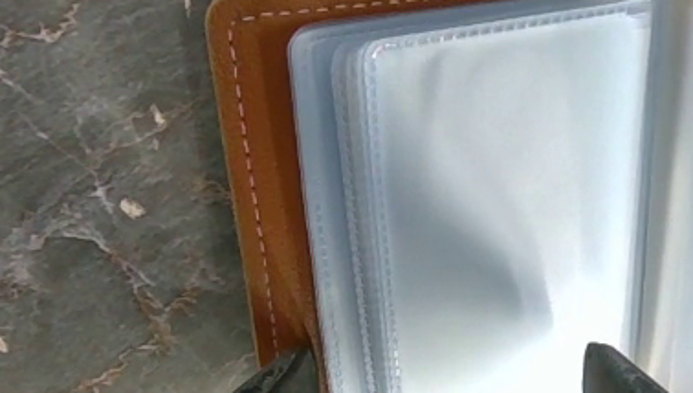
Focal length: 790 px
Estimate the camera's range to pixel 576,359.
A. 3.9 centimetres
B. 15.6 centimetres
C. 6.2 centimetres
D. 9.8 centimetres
B
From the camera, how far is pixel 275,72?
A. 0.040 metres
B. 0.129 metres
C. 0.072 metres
B
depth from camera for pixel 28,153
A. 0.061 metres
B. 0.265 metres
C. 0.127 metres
C
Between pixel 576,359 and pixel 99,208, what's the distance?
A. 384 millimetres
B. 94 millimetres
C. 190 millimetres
B
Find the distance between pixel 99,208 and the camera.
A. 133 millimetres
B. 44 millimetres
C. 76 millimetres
A
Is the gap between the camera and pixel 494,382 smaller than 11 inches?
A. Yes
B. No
A
